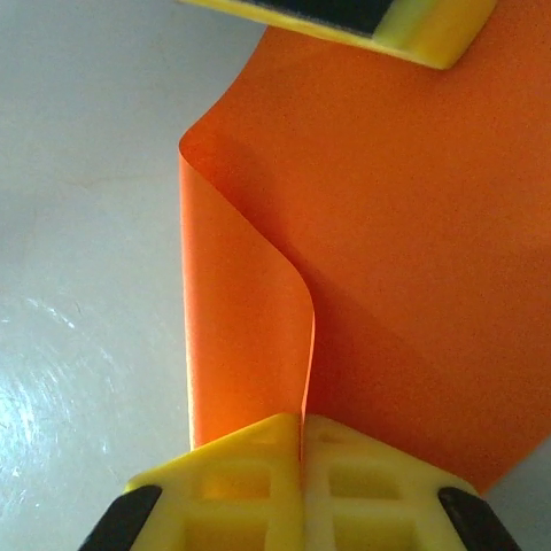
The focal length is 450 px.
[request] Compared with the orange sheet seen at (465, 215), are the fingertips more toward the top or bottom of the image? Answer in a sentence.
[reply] The fingertips are closer to the bottom edge than the orange sheet seen at (465, 215).
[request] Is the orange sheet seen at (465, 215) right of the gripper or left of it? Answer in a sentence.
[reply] To bring the tool in line with the orange sheet seen at (465, 215), nudge it right.
